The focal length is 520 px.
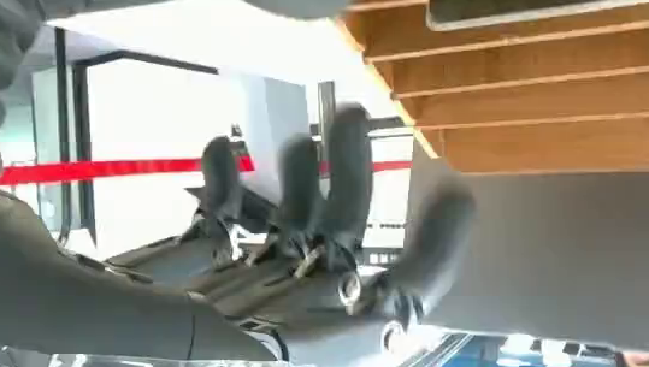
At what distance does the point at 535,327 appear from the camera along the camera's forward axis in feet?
0.979

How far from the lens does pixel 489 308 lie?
31.5cm

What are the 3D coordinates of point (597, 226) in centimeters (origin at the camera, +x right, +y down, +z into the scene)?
(16.3, 2.6, 30.0)

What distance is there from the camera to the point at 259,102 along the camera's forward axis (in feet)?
4.930

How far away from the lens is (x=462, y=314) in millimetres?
322

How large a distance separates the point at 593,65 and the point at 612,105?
2.5cm

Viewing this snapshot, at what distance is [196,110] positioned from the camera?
3.313 metres

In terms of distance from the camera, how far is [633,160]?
200mm

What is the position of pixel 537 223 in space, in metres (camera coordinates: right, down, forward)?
(0.133, 0.025, 0.317)

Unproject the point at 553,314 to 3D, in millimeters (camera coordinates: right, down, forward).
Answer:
(134, 77, 296)

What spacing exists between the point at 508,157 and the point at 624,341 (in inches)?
5.46

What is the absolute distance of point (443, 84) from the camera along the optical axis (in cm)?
18.5

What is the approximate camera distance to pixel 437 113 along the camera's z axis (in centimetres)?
20.9

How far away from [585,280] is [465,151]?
0.130 m

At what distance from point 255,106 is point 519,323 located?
128.5 cm

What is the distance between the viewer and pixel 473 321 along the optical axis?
0.317 metres

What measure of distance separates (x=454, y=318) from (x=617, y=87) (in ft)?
0.621
